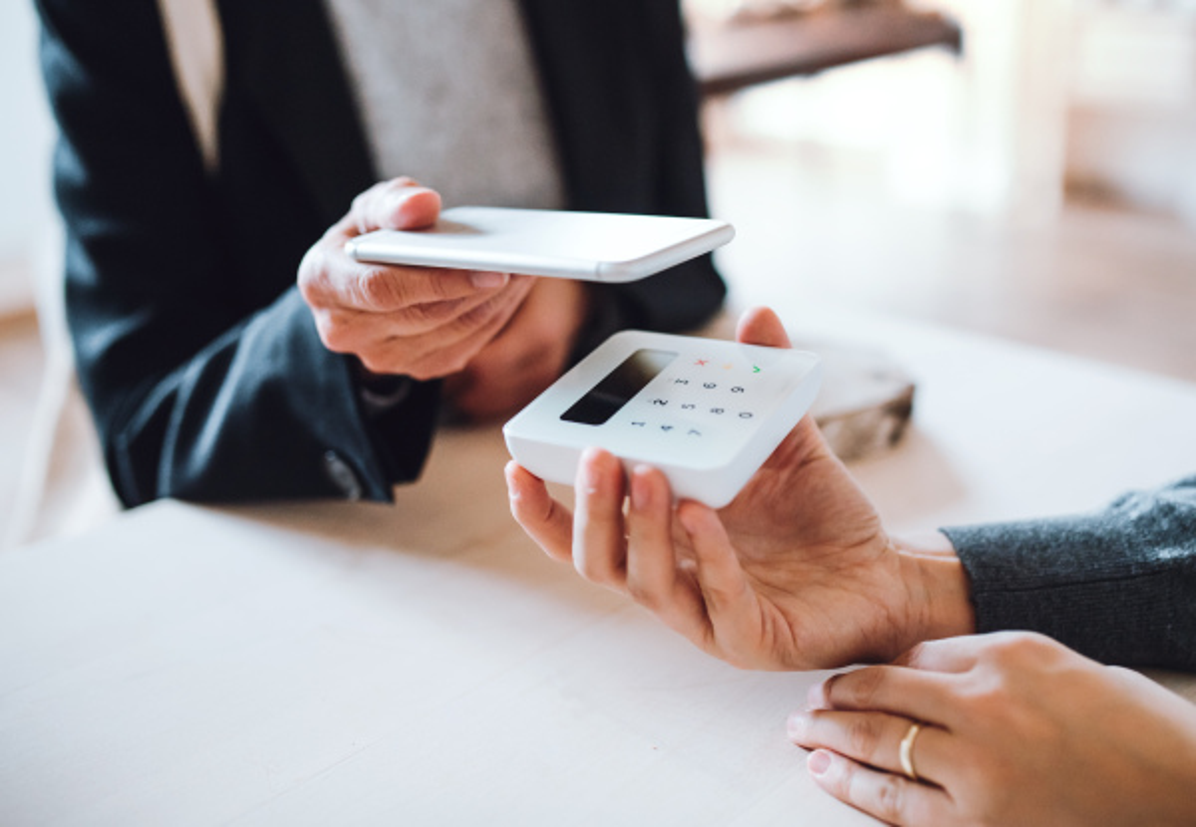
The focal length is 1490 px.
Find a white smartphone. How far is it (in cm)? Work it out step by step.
Location: (549, 244)
Edges: (345, 248), (732, 236)
Apparent size = √((732 - 345)² + (248 - 236)²) = 387 px
True size ≈ 14.2 cm
Depth = focal length · true size / apparent size = 1490 · 14.2 / 387 = 54.7 cm
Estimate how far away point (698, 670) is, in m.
0.571
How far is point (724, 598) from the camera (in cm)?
52.5
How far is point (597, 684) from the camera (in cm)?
56.8
